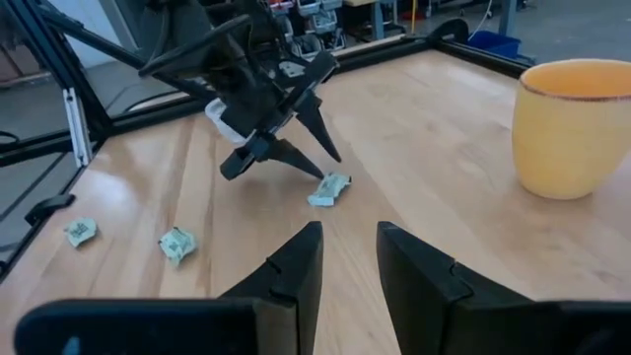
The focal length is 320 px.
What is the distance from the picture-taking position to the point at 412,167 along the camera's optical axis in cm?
36.8

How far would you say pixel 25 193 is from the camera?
2392 millimetres

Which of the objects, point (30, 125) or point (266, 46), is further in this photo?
point (30, 125)

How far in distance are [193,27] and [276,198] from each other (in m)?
0.190

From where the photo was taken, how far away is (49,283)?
1.065 feet

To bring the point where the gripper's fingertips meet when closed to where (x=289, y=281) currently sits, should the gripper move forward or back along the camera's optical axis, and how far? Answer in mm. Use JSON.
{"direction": "back", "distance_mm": 45}

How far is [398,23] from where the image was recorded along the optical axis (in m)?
3.538

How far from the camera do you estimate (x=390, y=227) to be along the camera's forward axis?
0.330 ft

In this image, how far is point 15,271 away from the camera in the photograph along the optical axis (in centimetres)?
35.1

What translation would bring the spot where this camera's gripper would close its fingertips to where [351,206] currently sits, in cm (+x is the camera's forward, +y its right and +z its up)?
(22.5, 2.5, -1.0)

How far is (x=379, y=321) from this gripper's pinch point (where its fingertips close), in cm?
14.7

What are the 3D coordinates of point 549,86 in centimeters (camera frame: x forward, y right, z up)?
(28.2, 20.8, 8.3)

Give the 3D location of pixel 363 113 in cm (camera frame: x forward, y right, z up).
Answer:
(50.8, 7.3, 10.4)

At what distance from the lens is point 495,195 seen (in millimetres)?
306

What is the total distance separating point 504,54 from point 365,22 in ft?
3.822

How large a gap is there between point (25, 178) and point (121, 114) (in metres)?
2.829

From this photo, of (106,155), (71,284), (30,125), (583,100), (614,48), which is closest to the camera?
(583,100)

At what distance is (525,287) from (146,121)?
683 mm

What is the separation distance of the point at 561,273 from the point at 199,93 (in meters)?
0.641

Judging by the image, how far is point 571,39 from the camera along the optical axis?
2.848 metres

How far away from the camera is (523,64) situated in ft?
1.668

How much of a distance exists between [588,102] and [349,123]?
0.992ft

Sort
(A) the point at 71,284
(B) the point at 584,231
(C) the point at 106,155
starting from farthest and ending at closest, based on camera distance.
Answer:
1. (C) the point at 106,155
2. (A) the point at 71,284
3. (B) the point at 584,231

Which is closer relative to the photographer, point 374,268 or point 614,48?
point 374,268

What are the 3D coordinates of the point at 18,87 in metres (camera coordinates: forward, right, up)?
(4.641, -4.382, 1.349)

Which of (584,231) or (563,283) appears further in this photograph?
(584,231)

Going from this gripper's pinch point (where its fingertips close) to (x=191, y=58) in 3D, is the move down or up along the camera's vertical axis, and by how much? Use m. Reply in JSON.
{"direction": "up", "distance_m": 0.125}
